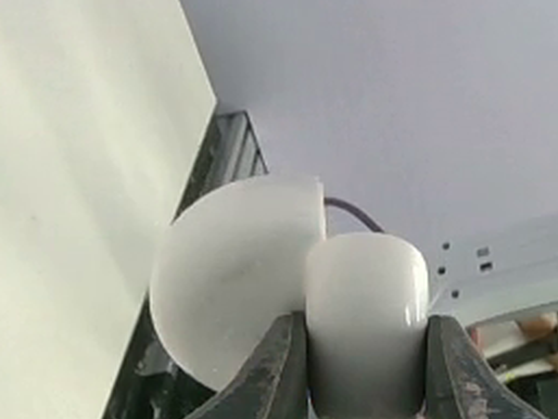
Which one is closer to the lens, the surface at <261, 255> or the surface at <111, 150>, in this image?
the surface at <261, 255>
Which one is closer to the lens, the surface at <200, 74> or the surface at <270, 200>, in this image?
the surface at <270, 200>
Which one is closer to the lens, the surface at <533, 163> or the surface at <203, 348>, in this image?
the surface at <203, 348>
Is the camera more than 14 centimetres away from the surface at <439, 402>? Write 1 for yes and 0 for no.
0
Say how far the surface at <111, 150> is from the surface at <261, 255>. (in centimeters)
around 41.7 centimetres
what's the real distance the surface at <200, 74> to the surface at <203, 348>
(in centimeters)
around 64.0 centimetres
